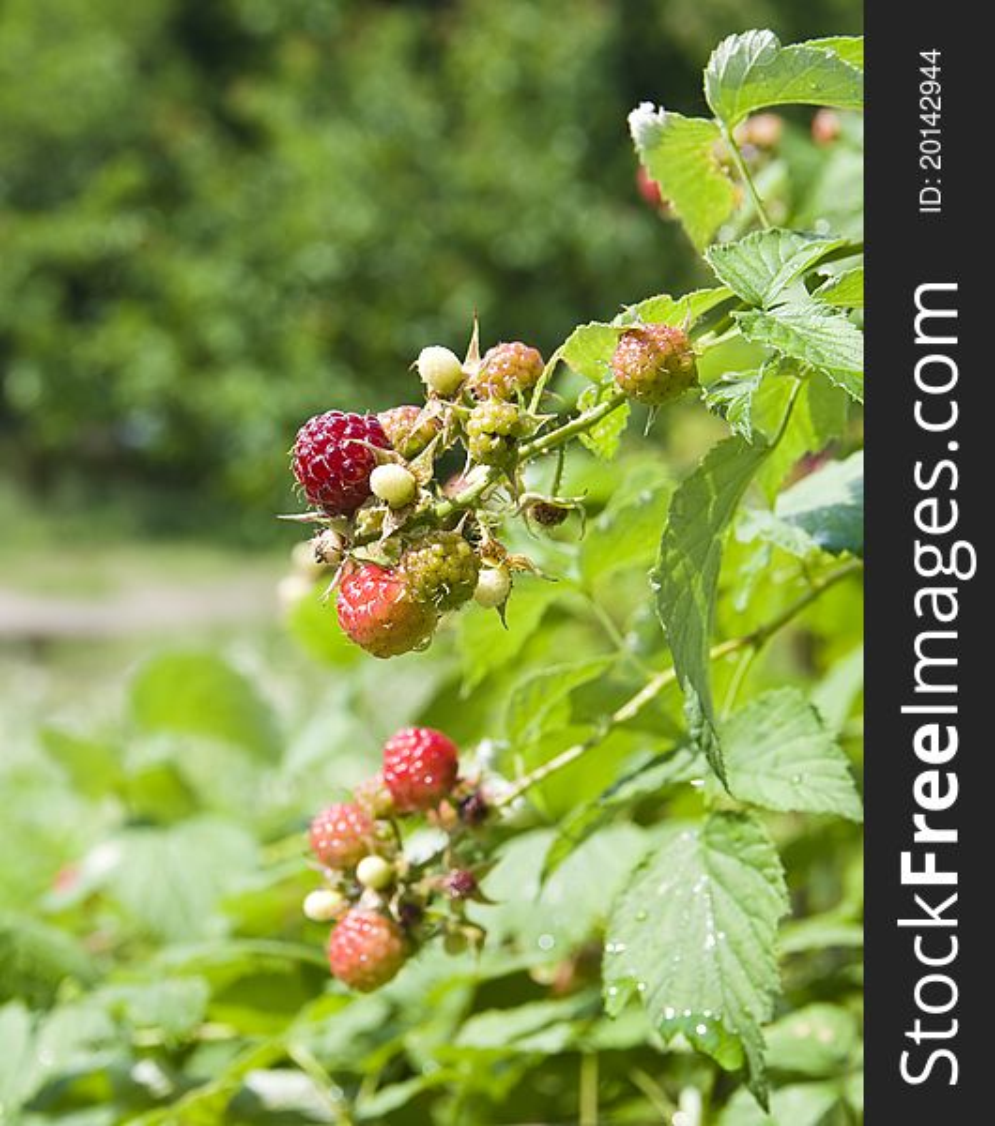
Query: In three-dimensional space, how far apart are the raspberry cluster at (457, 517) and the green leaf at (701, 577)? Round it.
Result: 6 cm.
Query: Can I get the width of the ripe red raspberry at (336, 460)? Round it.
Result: 2 cm.
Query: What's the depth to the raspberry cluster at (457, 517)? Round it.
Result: 46 cm.
